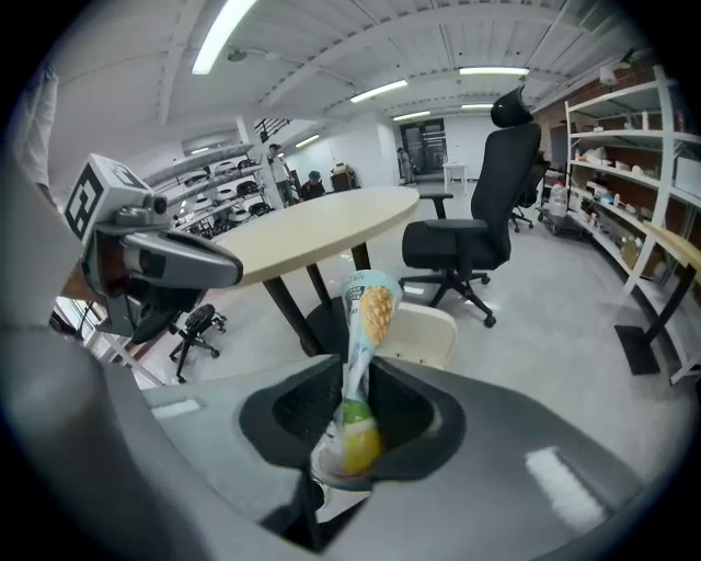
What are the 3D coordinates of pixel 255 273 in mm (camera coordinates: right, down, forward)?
(-158, -3, 241)

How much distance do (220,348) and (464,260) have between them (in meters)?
1.697

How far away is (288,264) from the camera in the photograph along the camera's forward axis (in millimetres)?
246

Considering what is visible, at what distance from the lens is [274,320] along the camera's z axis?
1.223m

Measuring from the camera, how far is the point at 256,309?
4.581ft

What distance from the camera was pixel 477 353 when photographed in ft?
2.178

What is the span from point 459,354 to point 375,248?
1.394m

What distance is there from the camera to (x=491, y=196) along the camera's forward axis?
0.591m

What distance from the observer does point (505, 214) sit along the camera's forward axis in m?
0.487

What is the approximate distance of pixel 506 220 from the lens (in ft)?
1.639

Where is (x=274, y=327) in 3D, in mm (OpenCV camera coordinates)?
(-619, 397, 1166)

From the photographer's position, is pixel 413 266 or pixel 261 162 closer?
pixel 413 266

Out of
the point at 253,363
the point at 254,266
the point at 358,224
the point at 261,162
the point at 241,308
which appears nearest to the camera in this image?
the point at 254,266

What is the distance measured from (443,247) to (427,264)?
0.358 feet

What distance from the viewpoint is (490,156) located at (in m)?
0.593

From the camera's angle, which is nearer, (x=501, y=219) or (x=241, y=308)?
(x=501, y=219)

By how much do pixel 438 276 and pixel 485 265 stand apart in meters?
0.389
